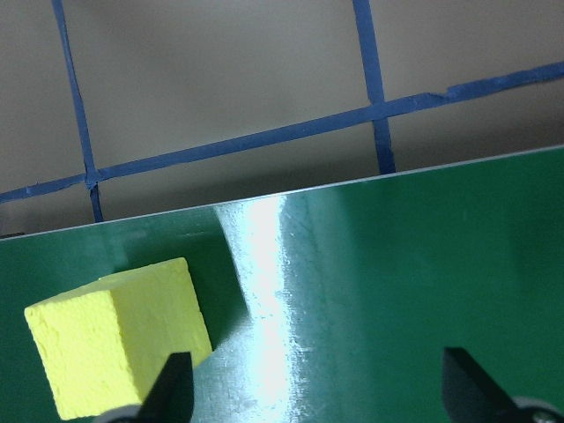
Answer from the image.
<question>For this image, determine the depth of the surface at [447, 301]. I need it in mm. Return JSON.</question>
<answer>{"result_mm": 192}</answer>
<question>I want to know how far the surface at [407, 382] is from the camera. I need it in mm. Return JSON.</question>
<answer>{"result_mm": 202}</answer>
<question>Can you tell me which is farther away, the surface at [7, 401] or the surface at [330, 25]? Return JSON.</question>
<answer>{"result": "surface at [7, 401]"}</answer>
<question>Which one is deeper in the image, the surface at [259, 151] or the surface at [258, 207]? Return JSON.</question>
<answer>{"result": "surface at [259, 151]"}</answer>
<question>Depth estimate for the surface at [347, 308], please. I need it in mm. Return JSON.</question>
<answer>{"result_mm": 209}</answer>
